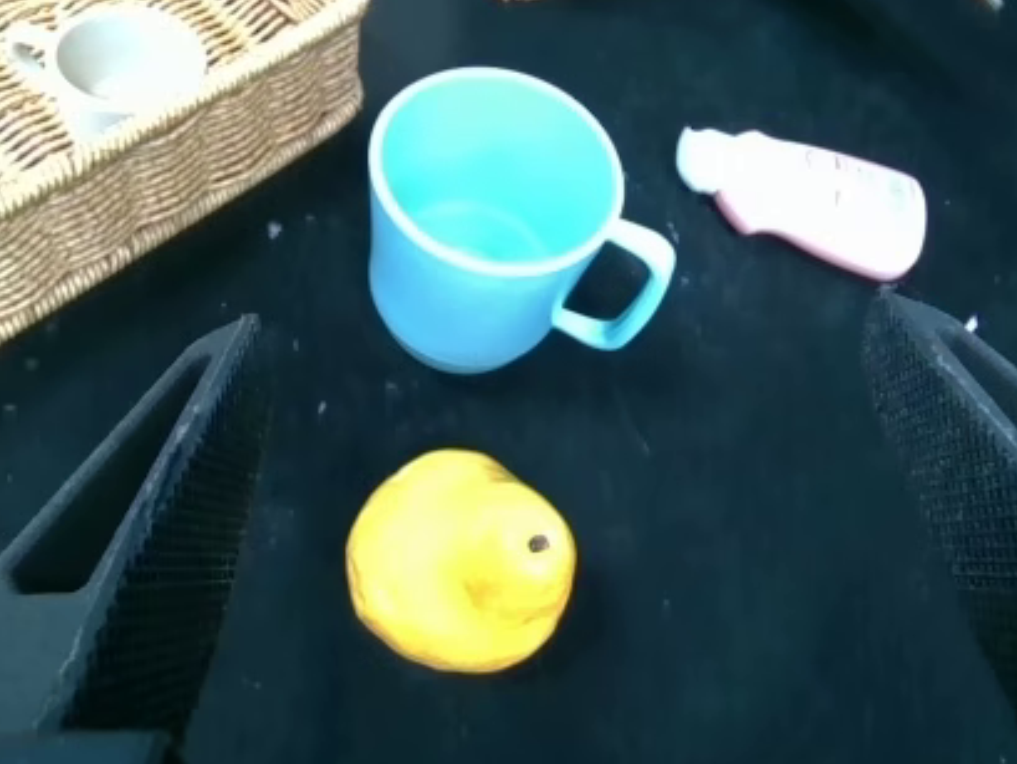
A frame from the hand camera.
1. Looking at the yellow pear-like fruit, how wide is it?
That'd be about 6.9 centimeters.
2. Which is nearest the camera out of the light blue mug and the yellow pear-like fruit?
The yellow pear-like fruit is nearer.
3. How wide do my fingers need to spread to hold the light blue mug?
About 7.7 centimeters.
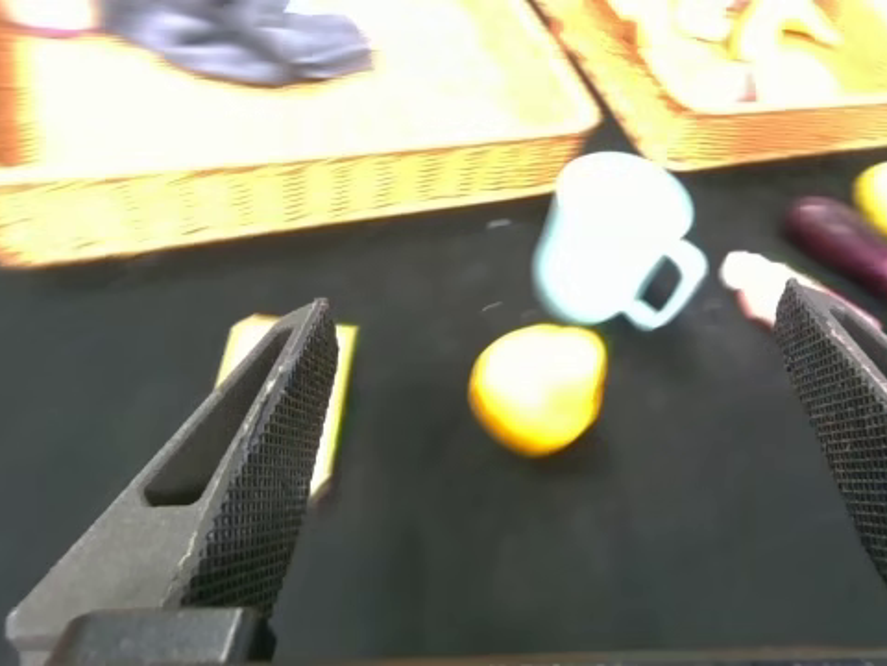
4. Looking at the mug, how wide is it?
That'd be about 10.0 centimeters.
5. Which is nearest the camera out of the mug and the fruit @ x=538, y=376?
The fruit is nearer.
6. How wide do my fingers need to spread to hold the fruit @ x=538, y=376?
About 7.6 centimeters.
